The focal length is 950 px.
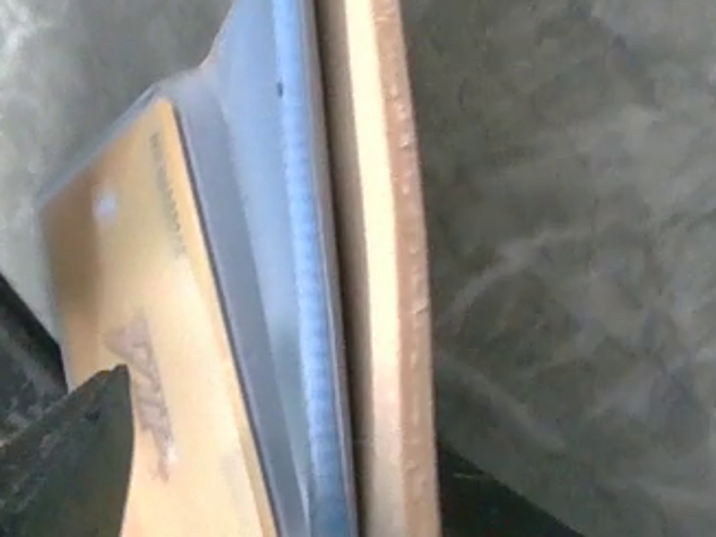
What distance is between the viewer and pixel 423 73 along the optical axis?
0.485ft

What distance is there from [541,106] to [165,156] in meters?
0.077

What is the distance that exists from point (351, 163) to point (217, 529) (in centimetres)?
9.7

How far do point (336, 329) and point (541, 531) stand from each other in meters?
0.027

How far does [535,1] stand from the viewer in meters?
0.133

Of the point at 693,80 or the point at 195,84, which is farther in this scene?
the point at 195,84

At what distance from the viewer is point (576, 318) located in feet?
0.426

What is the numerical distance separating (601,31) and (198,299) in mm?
83

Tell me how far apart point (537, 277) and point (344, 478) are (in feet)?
0.172

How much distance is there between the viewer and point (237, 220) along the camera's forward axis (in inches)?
6.63

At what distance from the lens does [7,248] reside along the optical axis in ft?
0.864

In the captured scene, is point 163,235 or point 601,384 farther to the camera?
point 163,235

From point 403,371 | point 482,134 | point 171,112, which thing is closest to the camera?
point 403,371

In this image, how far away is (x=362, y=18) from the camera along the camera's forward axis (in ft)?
0.295

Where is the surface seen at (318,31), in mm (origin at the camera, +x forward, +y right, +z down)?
(101, -4, -25)

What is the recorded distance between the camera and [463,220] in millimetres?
144

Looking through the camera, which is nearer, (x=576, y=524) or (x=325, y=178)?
(x=325, y=178)

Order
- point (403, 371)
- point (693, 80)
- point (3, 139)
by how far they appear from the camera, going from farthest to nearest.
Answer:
point (3, 139) > point (693, 80) > point (403, 371)

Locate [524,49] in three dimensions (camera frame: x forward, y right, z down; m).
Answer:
(0.134, 0.023, -0.030)

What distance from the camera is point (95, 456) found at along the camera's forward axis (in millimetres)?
113

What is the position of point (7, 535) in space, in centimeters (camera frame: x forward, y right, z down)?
(8.0, -3.1, 2.3)

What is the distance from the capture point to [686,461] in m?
0.119

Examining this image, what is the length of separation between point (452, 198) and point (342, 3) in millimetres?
56
